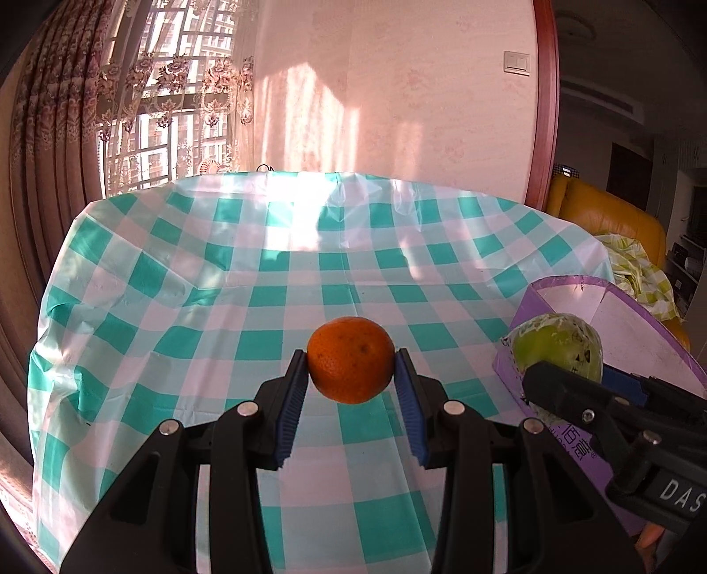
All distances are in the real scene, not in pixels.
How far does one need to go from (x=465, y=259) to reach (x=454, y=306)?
16.2cm

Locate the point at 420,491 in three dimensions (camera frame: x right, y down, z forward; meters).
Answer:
(0.057, 0.167, 0.176)

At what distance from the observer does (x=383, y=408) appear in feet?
0.831

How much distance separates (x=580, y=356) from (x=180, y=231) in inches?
22.13

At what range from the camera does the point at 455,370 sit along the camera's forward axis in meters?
0.304

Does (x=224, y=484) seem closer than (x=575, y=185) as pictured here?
Yes

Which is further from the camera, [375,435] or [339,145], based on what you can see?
[339,145]

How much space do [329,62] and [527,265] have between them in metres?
1.045

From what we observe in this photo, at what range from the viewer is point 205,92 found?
854 millimetres

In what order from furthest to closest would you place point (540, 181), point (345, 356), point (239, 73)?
point (239, 73) > point (540, 181) > point (345, 356)

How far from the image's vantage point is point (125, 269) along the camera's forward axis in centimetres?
29.2

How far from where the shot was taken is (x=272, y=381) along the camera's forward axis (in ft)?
0.315

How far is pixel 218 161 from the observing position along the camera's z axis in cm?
117.2

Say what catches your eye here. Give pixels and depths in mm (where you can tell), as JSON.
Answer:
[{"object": "wrapped fruit", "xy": [559, 345], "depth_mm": 93}, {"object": "yellow sofa", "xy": [619, 217]}, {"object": "teal-and-white checked tablecloth", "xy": [274, 283], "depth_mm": 454}]

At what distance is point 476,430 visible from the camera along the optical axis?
0.066 m

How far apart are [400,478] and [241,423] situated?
18.3cm

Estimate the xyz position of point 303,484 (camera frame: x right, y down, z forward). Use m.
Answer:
(-0.040, 0.158, 0.179)

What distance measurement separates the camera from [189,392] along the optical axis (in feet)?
0.791
